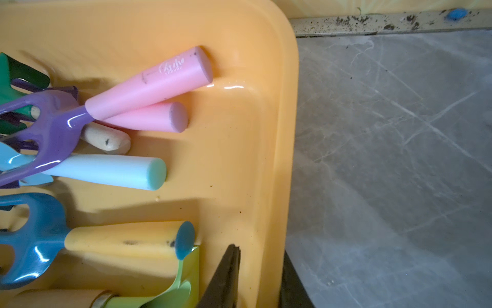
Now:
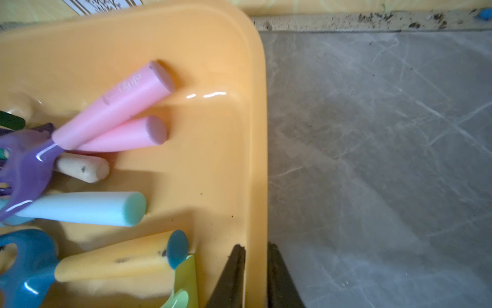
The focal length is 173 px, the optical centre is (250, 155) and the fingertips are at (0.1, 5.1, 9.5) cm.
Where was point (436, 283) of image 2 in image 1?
[415, 275]
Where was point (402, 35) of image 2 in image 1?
[377, 38]
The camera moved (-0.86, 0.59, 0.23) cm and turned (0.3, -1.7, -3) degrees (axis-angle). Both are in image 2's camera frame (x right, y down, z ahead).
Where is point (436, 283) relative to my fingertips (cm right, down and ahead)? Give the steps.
Same point in image 1: (415, 275)
Lens distortion: small
With the camera's turn undone = (415, 275) rotated by (-0.3, 1.7, 3) degrees = (419, 289)
Shift in x = 419 - 436 = -17 px
Pixels from centre = 419 - 250 = 169 px
Depth = (focal length * move right - pixels from centre * move ahead) / shift = (173 * (-0.86) - 169 * 0.23) / (-17) = (-148.78 - 38.87) / (-17) = -187.65 / (-17) = 11.0 cm
Right of the camera ~ 11.9 cm
Down from the camera ~ 7.6 cm
From the fingertips = (right, down, depth) - fingertips = (11.9, 7.6, 11.0) - (0.1, 5.1, 9.5) = (11.8, 2.5, 1.5) cm
Is that point where the fingertips would close? no
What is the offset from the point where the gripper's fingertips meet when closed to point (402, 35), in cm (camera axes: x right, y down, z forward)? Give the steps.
Same point in image 1: (377, 38)
Lens distortion: small, but non-square pixels can throw off triangulation
Depth ~ 15.1 cm
Right of the camera ~ 13.3 cm
Down from the camera ~ -9.8 cm
From the fingertips = (right, down, depth) - fingertips = (13.3, -9.8, 15.1) - (0.1, 5.1, 9.5) = (13.2, -14.9, 5.6) cm
Is that point where the fingertips would close? no
